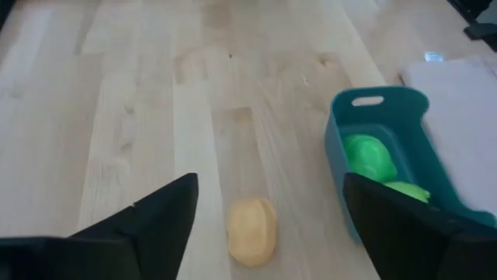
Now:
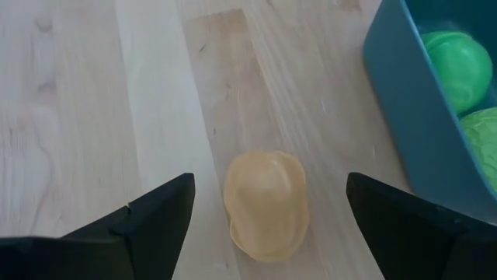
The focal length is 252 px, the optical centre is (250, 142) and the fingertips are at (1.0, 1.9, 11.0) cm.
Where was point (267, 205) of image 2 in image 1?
[251, 228]
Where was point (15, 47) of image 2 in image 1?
[111, 121]
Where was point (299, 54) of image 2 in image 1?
[283, 137]
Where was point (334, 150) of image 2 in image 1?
[299, 200]
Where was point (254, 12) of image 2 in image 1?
[257, 109]
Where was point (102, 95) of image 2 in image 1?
[158, 154]
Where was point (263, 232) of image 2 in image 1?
[247, 243]
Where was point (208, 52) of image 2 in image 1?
[226, 132]
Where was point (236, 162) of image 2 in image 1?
[236, 203]
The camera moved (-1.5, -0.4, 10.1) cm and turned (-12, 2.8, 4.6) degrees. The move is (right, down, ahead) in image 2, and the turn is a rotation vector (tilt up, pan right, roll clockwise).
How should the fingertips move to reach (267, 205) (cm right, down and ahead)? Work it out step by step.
Match in image 1: (251, 228)
Lens distortion: small
With the camera's turn undone = (251, 228) rotated by (12, -2.8, -4.6) degrees = (243, 172)
Shift in y = 172 - 205 = -33 px
Pixels from centre = 172 - 142 = 30 px
Depth = (focal length · move down - pixels from centre · move ahead) / shift = (252 · (-0.4) - 30 · 10.1) / (-33) = (-100.8 - 303) / (-33) = -403.8 / (-33) = 12.2 cm
Right of the camera = (x - centre x) · depth / focal length = (267 - 250) · 12.2 / 252 = 0.8 cm
Down from the camera = (y - centre y) · depth / focal length = (205 - 142) · 12.2 / 252 = 3.0 cm
From the fingertips = (right, down, depth) - fingertips = (0.8, 3.0, 12.2) - (1.0, 1.9, 11.0) = (-0.2, 1.1, 1.2) cm
Between the fingers? maybe
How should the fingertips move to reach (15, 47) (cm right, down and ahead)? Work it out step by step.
Match in image 1: (111, 121)
Lens distortion: small
With the camera's turn undone = (111, 121) rotated by (12, -2.8, -4.6) degrees = (85, 77)
Shift in x = 85 - 15 = 70 px
Pixels from centre = 85 - 250 = -165 px
Depth = (focal length · move right - pixels from centre · move ahead) / shift = (252 · (-1.5) - (-165) · 10.1) / 70 = (-378 - (-1666.5)) / 70 = 1288.5 / 70 = 18.4 cm
Right of the camera ≈ -17.3 cm
Down from the camera ≈ -7.0 cm
From the fingertips = (right, down, depth) - fingertips = (-17.3, -7.0, 18.4) - (1.0, 1.9, 11.0) = (-18.3, -8.9, 7.4) cm
Between the fingers? no
